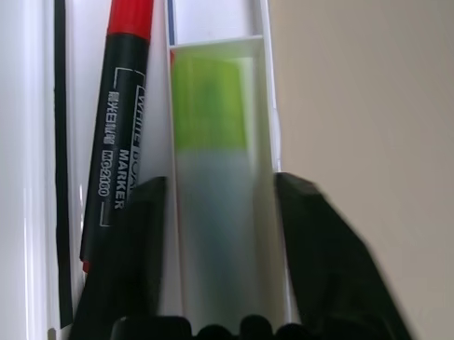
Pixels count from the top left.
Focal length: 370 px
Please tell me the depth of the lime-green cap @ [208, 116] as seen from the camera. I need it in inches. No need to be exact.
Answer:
5 in
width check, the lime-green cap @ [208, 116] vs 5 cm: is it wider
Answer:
no
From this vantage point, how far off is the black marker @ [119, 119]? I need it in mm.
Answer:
140 mm
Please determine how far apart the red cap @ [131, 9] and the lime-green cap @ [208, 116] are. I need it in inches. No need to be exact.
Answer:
2 in
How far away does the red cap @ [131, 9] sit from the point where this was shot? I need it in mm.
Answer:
145 mm
